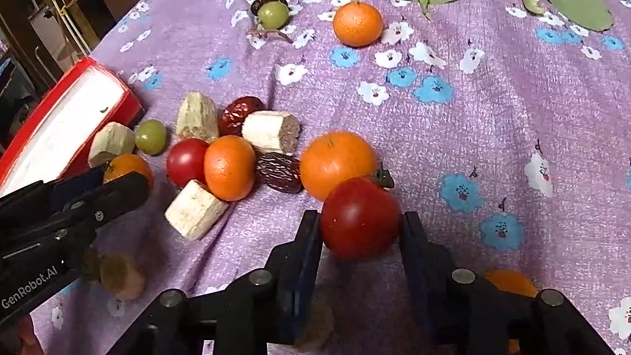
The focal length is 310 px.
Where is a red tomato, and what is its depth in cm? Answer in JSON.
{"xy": [360, 215], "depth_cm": 10.5}
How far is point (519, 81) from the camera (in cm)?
17.3
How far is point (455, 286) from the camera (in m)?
0.073
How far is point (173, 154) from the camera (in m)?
0.151
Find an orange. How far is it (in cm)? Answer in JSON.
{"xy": [357, 25], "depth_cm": 20.4}
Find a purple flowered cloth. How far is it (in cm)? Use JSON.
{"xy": [583, 161], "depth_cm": 14.4}
